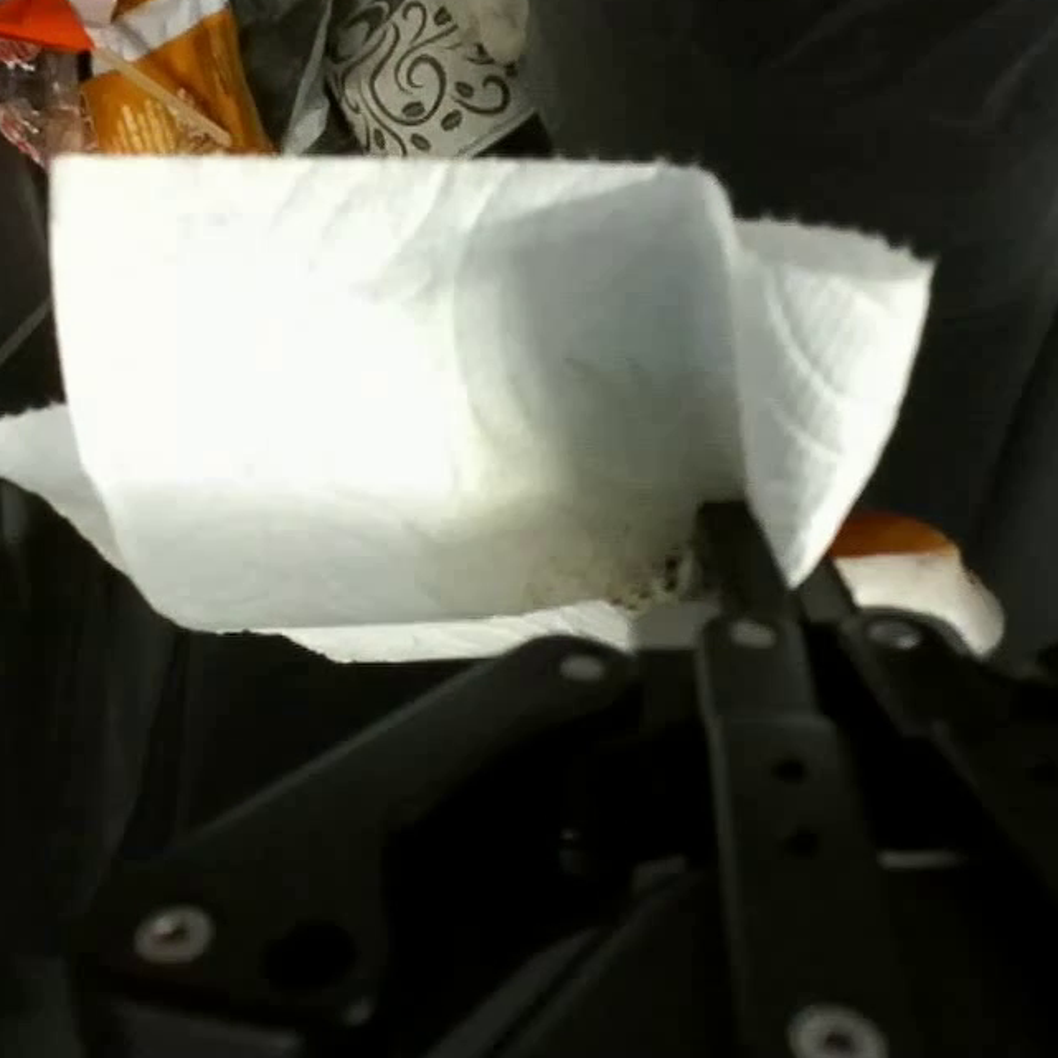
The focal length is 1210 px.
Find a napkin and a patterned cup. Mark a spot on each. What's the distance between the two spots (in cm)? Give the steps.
Napkin: at (388, 380), depth ~ 16.5 cm
Patterned cup: at (431, 78), depth ~ 44.0 cm
Difference in the image plane ~ 13.1 cm
Depth difference = 44.0 - 16.5 = 27.5 cm
Distance = sqrt(difference in the image plane**2 + depth difference**2) = sqrt(13.1**2 + 27.5**2) = 30.5 cm
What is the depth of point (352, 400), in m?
0.17
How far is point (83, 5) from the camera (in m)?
0.38
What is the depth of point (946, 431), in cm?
38.4
